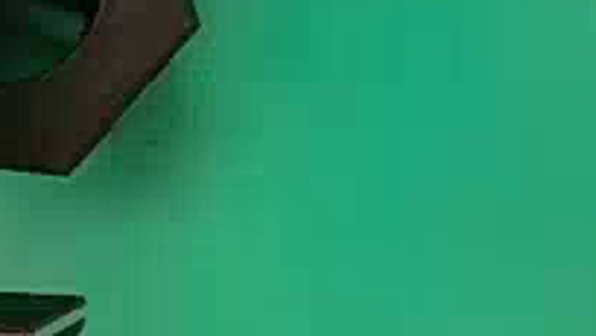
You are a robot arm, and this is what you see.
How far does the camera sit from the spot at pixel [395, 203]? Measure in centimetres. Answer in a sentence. The spot at pixel [395, 203] sits 32.3 centimetres from the camera.
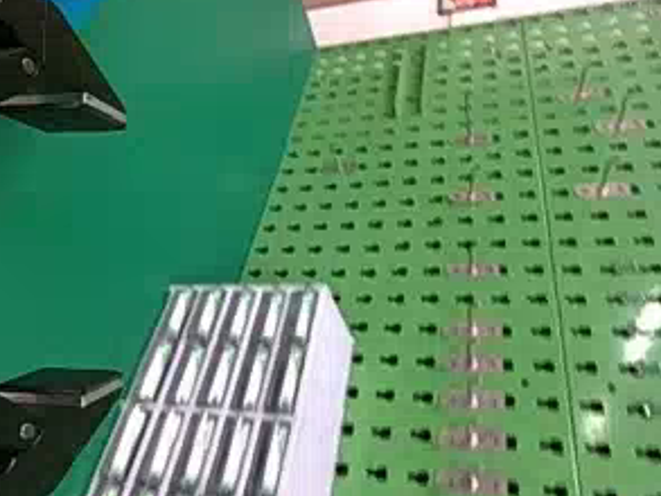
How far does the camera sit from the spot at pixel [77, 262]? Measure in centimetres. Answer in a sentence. The spot at pixel [77, 262] sits 50.7 centimetres from the camera.
